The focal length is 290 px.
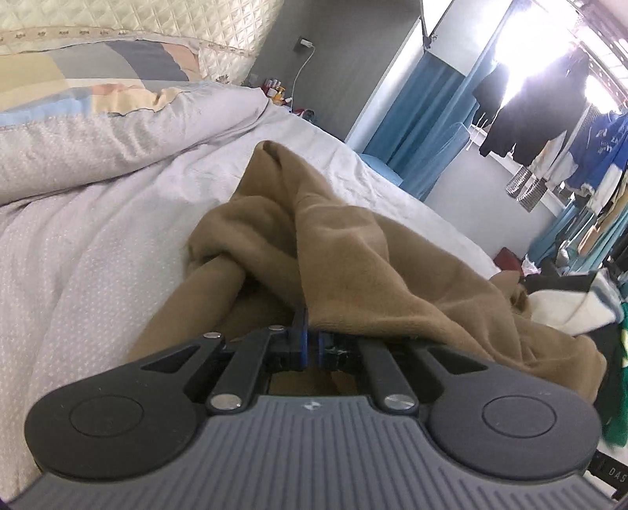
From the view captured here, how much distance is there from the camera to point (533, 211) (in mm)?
2060

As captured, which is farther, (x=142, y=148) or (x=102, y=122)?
(x=142, y=148)

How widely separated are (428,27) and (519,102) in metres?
0.722

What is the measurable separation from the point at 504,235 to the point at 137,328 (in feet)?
8.995

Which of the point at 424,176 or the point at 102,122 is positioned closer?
the point at 102,122

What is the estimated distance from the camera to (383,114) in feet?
6.610

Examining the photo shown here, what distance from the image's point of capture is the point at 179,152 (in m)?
0.465

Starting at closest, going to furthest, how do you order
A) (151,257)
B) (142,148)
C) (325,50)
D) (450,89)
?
(151,257) → (142,148) → (325,50) → (450,89)

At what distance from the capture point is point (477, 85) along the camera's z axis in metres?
1.724

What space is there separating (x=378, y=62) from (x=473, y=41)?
112.1cm

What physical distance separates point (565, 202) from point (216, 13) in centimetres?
272.0

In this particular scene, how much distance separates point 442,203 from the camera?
2.361 meters

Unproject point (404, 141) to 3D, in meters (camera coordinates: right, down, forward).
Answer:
(0.689, -0.834, 2.201)

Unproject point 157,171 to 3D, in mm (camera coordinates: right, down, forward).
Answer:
(-245, -110, 388)

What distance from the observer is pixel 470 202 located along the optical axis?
226.2 cm

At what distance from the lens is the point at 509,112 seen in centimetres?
113.3

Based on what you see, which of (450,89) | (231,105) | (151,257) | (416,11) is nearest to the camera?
(151,257)

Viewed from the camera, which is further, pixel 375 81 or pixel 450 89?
pixel 450 89

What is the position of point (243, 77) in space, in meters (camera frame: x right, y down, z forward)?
(-0.322, -0.712, 1.076)

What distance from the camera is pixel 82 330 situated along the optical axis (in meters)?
0.160

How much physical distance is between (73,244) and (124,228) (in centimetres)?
6.2

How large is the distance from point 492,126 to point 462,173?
1009 mm

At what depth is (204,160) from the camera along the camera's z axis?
0.485 meters
